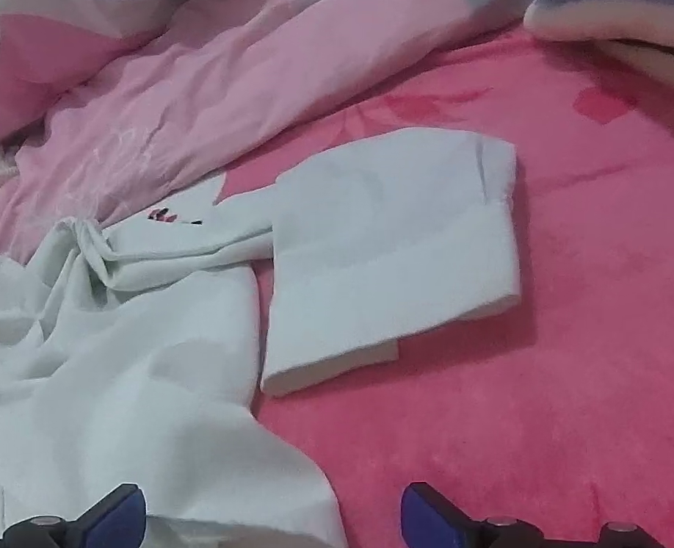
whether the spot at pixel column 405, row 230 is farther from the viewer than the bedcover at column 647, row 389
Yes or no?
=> Yes
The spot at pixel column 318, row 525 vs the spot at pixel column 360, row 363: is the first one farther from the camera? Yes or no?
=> No
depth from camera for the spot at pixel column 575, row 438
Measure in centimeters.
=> Around 14.6 centimeters
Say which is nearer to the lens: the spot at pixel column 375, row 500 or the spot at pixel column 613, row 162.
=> The spot at pixel column 375, row 500
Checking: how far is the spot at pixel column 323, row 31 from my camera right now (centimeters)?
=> Around 41.8 centimeters
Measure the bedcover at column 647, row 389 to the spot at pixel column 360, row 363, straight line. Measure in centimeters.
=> Around 10.3 centimeters
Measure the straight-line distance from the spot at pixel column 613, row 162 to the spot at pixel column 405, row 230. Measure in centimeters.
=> Around 11.1 centimeters
